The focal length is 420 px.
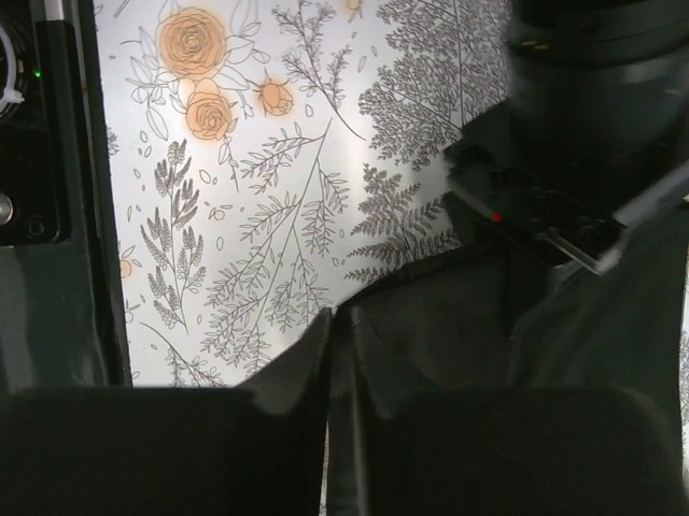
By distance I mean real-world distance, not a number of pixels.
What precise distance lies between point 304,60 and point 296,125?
0.036 meters

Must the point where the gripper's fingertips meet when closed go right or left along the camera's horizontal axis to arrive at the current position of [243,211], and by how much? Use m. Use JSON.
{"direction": "left", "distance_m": 0.057}

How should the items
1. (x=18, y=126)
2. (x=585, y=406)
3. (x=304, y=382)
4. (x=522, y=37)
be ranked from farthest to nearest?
1. (x=18, y=126)
2. (x=522, y=37)
3. (x=304, y=382)
4. (x=585, y=406)

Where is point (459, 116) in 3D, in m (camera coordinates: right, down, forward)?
(0.064, -0.081, 0.234)

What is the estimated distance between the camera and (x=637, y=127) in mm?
129

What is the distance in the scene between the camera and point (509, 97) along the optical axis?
148 mm

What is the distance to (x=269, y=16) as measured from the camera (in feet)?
0.767

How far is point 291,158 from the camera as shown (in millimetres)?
241

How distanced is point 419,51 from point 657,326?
0.672ft

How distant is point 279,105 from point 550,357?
209mm

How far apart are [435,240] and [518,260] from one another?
8.0 centimetres

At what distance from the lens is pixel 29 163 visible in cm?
24.2

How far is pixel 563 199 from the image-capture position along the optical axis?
0.465 feet

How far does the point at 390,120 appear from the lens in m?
0.236

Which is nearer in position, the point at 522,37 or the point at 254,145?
the point at 522,37

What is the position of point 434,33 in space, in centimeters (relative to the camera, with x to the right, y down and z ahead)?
(4.9, -12.6, 23.1)

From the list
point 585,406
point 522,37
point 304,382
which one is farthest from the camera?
point 522,37

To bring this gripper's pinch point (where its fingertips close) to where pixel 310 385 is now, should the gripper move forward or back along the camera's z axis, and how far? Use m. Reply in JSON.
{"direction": "back", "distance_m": 0.065}

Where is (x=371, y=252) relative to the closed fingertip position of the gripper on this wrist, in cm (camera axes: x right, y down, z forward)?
(1.7, -2.5, 9.4)

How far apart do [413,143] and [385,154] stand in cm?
1.7

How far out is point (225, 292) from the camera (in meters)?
0.250

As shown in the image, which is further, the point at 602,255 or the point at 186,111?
the point at 186,111

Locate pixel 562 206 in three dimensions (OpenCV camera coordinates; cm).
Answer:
(7.3, -1.9, 14.2)

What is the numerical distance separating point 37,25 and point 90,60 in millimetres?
35

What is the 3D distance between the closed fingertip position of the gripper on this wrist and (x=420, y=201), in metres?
0.114

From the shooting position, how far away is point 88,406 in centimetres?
3.3

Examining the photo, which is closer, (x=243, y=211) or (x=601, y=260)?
(x=601, y=260)
